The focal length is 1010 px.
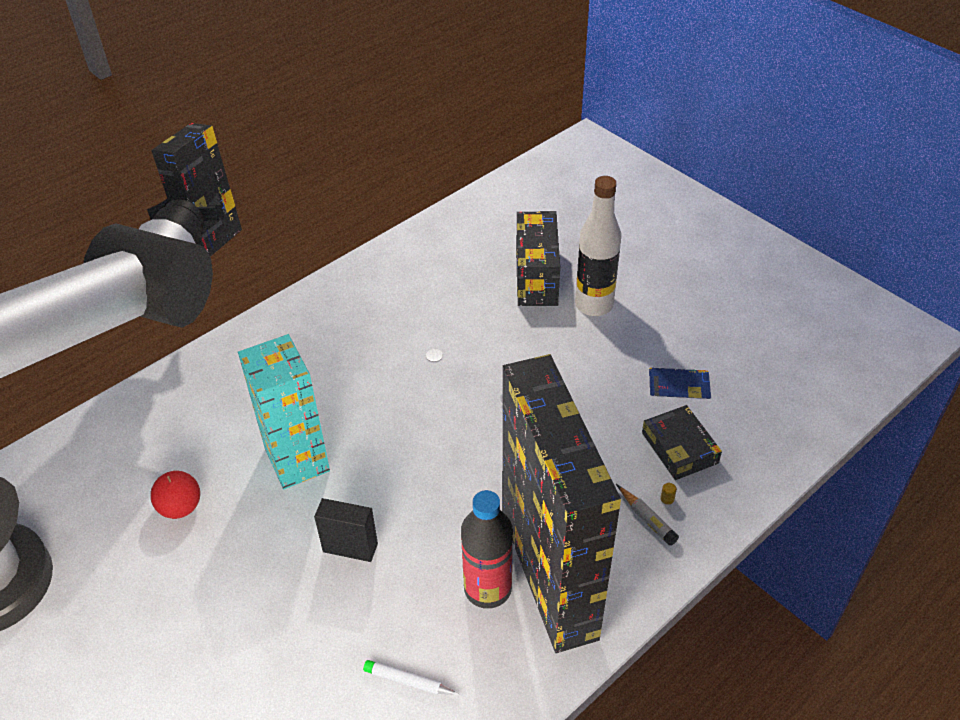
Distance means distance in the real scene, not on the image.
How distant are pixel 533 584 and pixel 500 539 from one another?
116 millimetres

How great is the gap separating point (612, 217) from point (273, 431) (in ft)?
1.837

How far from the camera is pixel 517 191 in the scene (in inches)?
69.08

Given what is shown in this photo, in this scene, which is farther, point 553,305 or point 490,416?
point 553,305

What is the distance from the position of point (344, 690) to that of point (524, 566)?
257 millimetres

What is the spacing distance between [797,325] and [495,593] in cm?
65.9

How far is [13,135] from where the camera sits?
11.544 ft

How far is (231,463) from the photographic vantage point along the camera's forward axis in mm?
1363

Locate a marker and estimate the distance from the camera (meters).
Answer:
(650, 517), 1.274 meters

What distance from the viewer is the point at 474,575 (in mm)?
1160

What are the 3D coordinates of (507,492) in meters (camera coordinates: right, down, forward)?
(0.033, 0.161, 1.227)

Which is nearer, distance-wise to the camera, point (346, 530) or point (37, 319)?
point (37, 319)

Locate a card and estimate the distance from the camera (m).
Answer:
(679, 383), 1.447 m

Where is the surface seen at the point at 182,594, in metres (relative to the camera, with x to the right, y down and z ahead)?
(-0.363, 0.286, 1.228)

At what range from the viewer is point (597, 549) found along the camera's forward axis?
3.356 feet

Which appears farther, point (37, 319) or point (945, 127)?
point (945, 127)

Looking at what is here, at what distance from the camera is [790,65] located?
58.84 inches

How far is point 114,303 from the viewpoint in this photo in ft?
3.904

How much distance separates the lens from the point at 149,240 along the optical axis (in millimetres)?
1256
